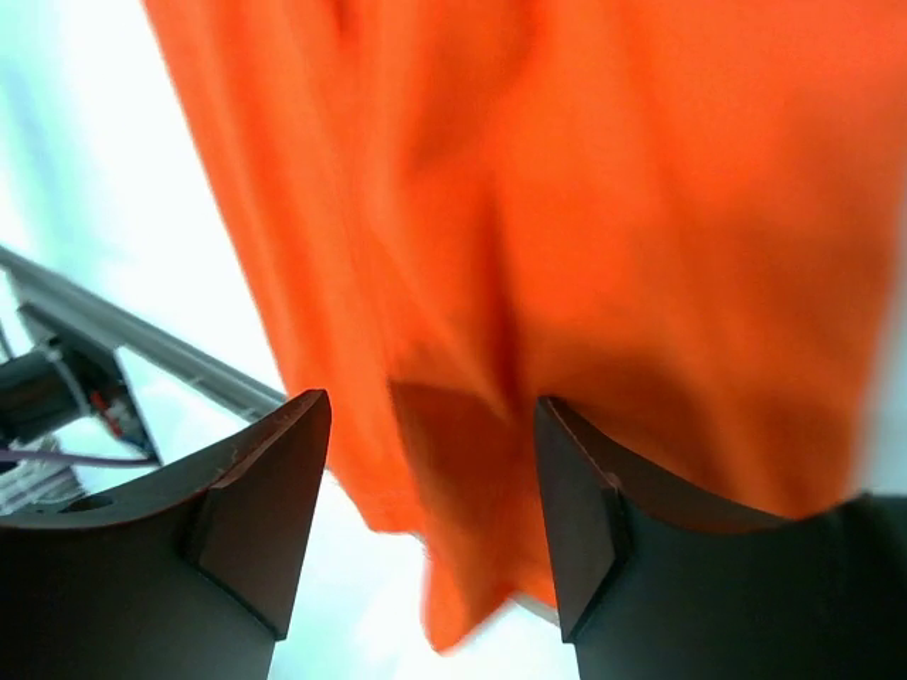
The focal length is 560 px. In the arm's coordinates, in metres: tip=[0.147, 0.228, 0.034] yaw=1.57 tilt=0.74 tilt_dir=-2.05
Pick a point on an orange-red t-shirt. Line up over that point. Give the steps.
Orange-red t-shirt: at (638, 213)
Where the gripper would land: (438, 403)
Offset right in the image ~ 0.040 m
Offset up in the image ~ 0.058 m
Image right, in the arm's axes = (cos(yaw), sin(yaw)) = (cos(1.57), sin(1.57)) = (0.001, 1.000)
Image up, in the arm's axes = (-sin(yaw), cos(yaw)) = (-1.000, 0.001)
Move = offset right * image right + offset up * image up = 0.040 * (0.001, 1.000) + 0.058 * (-1.000, 0.001) = (-0.058, 0.040) m
Goal = tip + move = (0.147, 0.228) + (-0.058, 0.040) = (0.089, 0.268) m
Length of the move = sqrt((-0.058)**2 + 0.040**2) = 0.070 m
Lined up before the move (within 0.02 m)? 0.070 >= 0.02, so no
